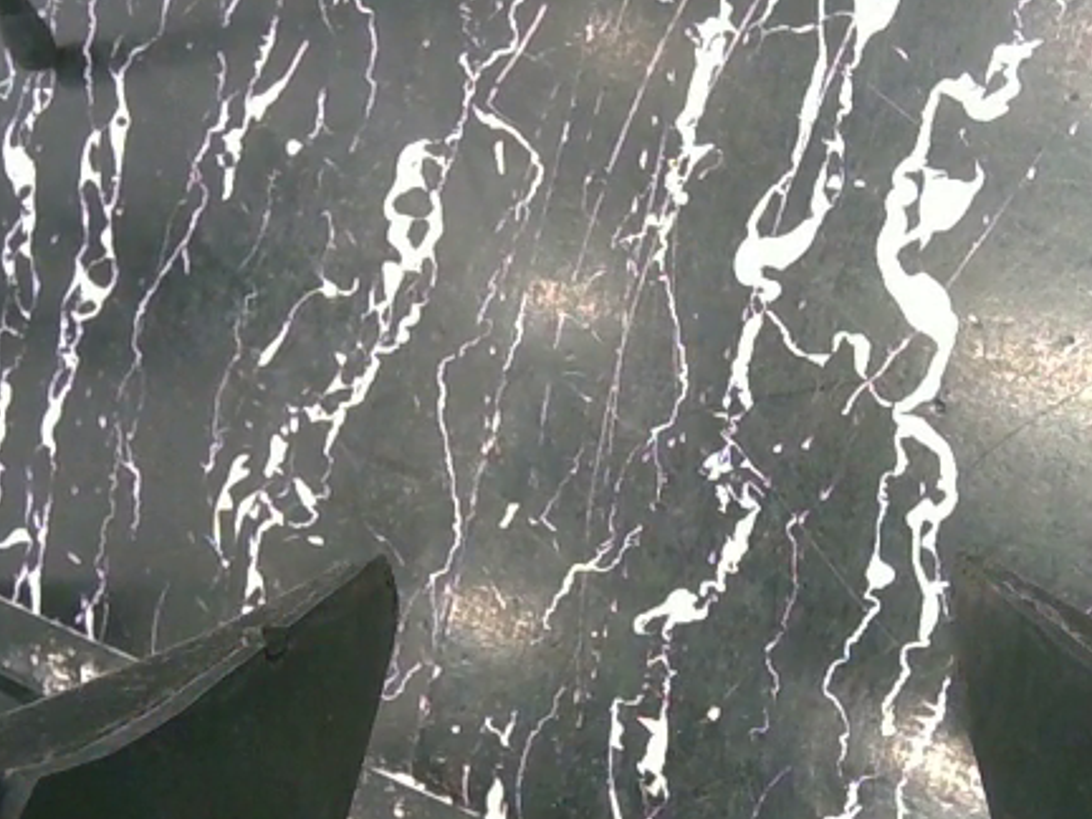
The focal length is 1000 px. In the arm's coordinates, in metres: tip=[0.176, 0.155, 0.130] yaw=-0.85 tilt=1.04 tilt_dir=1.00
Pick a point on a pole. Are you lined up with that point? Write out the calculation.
Pole: at (29, 36)
Going straight down, the gripper lands at: (865, 579)
Offset right in the picture ≈ -0.336 m
Offset up in the picture ≈ 0.217 m
Picture right, in the arm's axes = (cos(yaw), sin(yaw)) = (cos(-0.85), sin(-0.85)) = (0.660, -0.751)
Picture up, in the arm's axes = (-sin(yaw), cos(yaw)) = (0.751, 0.660)
Move = offset right * picture right + offset up * picture up = -0.336 * (0.660, -0.751) + 0.217 * (0.751, 0.660) = (-0.059, 0.396) m
Goal = tip + move = (0.176, 0.155) + (-0.059, 0.396) = (0.117, 0.551) m
Length of the move = sqrt((-0.059)^2 + 0.396^2) = 0.400 m
Lined up (within 0.02 m)? 0.400 >= 0.02, so no
